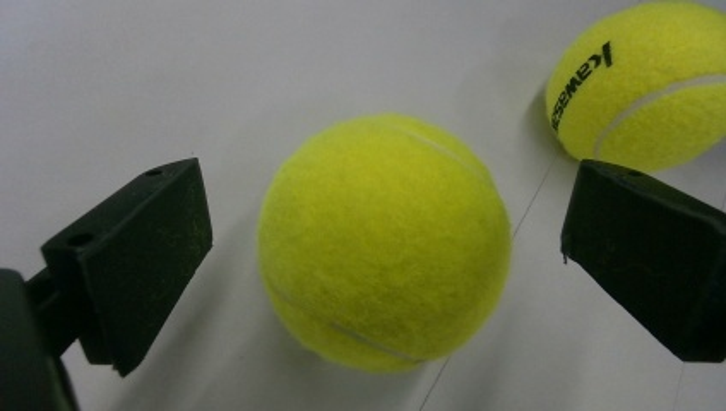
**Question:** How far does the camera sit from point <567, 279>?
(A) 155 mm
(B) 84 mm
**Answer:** (A)

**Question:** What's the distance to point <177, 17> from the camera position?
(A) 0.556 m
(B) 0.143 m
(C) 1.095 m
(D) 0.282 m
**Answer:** (B)

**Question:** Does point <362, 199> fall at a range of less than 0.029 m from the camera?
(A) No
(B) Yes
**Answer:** (A)

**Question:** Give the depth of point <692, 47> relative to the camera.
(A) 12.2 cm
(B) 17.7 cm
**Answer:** (A)

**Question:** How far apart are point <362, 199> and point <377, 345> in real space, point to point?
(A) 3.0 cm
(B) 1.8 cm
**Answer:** (A)

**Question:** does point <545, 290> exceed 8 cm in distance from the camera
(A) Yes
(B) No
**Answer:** (A)

